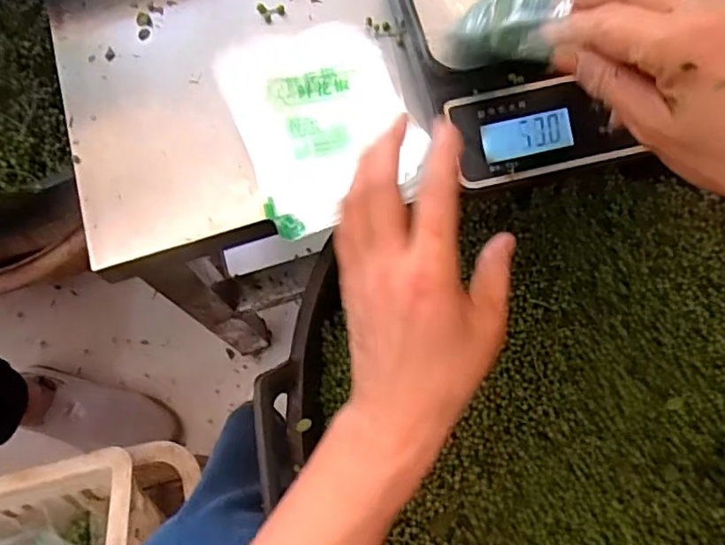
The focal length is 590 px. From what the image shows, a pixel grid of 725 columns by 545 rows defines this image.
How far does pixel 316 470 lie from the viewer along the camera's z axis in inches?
11.09

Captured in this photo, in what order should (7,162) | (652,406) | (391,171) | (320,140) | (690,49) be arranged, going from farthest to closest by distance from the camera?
(7,162) > (652,406) > (320,140) > (391,171) > (690,49)

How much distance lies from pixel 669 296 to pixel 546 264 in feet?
0.351

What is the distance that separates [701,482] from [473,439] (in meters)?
0.180

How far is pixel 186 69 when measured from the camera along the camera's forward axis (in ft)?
1.456

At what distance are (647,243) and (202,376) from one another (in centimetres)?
58.6

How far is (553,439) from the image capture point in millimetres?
495

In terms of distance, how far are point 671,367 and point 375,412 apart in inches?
13.46

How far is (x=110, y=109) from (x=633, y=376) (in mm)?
480

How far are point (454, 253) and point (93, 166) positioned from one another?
0.928 ft

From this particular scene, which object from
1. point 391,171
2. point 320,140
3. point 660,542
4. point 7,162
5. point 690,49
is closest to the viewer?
point 690,49

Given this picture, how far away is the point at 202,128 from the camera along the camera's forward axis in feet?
1.399

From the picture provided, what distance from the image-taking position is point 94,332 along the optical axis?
871 mm

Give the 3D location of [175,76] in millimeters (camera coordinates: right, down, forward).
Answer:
(-141, -147, 442)

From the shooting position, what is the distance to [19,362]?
856 mm

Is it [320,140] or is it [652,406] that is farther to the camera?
[652,406]

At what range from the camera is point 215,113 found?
1.401 feet

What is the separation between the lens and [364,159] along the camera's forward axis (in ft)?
0.979

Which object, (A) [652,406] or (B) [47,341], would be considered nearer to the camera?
(A) [652,406]

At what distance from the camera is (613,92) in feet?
0.896

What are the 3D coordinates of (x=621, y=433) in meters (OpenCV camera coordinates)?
(0.218, 0.135, 0.495)

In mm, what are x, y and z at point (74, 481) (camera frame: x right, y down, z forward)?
(-249, 181, 507)
